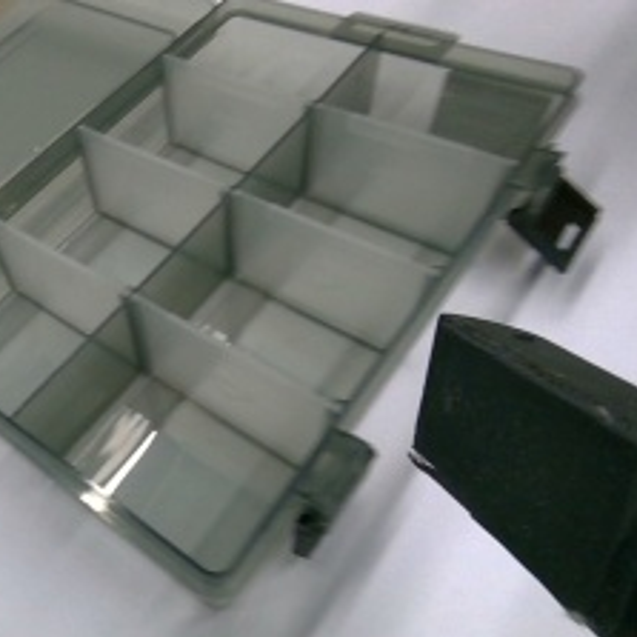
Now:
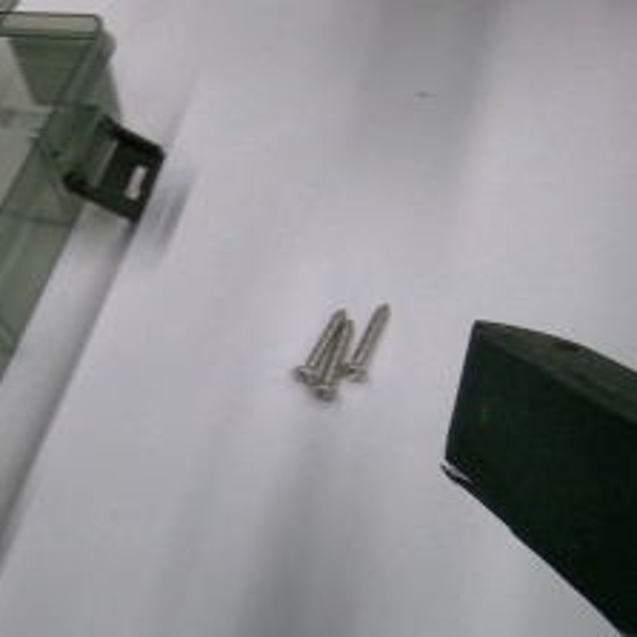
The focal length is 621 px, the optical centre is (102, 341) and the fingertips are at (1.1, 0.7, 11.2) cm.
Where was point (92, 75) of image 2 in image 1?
[557, 125]
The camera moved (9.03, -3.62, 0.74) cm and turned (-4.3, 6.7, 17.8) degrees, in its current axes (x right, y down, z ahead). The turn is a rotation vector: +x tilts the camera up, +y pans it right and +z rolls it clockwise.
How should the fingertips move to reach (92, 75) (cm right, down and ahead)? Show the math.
Same point in image 1: (557, 125)
Lens distortion: small
Corrected for the turn = (557, 125) rotated by (4.3, -6.7, -17.8) degrees = (379, -27)
Parallax in x = 379 - 92 = 287 px
Pixels from centre = 379 - 102 = 277 px
Depth = (focal length * move right - pixels from centre * move ahead) / parallax = (621 * 9.03 - 277 * 0.74) / 287 = (5607.63 - 204.98) / 287 = 5402.65 / 287 = 18.8 cm
Right of the camera = (x - centre x) * depth / focal length = (92 - 102) * 18.8 / 621 = -0.3 cm
Down from the camera = (y - centre y) * depth / focal length = (75 - 341) * 18.8 / 621 = -8.1 cm
From the fingertips = (right, down, depth) - fingertips = (-0.3, -8.1, 18.8) - (1.1, 0.7, 11.2) = (-1.4, -8.8, 7.6) cm
Between the fingers? no
